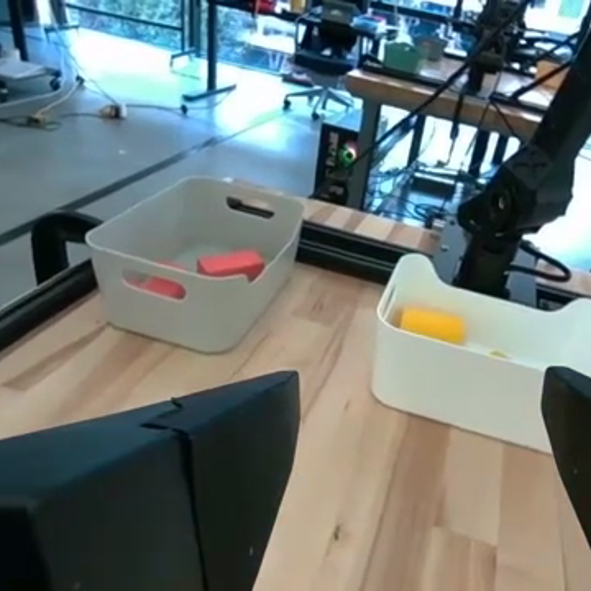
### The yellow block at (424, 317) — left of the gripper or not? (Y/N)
N

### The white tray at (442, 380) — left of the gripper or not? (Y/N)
N

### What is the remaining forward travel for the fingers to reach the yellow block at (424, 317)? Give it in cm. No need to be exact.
For the fingertips to be even with the yellow block at (424, 317), the arm must advance 39 centimeters.

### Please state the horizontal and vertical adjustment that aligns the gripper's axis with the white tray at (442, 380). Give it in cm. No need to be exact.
To center the white tray at (442, 380) on the tool axis, the gripper moves 4 centimeters to the right and 15 centimeters down.

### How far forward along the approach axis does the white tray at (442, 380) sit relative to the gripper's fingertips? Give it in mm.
The gripper's remaining advance to be level with the white tray at (442, 380) is 277 millimeters.

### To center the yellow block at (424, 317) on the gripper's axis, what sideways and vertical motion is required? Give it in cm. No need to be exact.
To center the yellow block at (424, 317) on the tool axis, the gripper moves 4 centimeters to the right and 14 centimeters down.

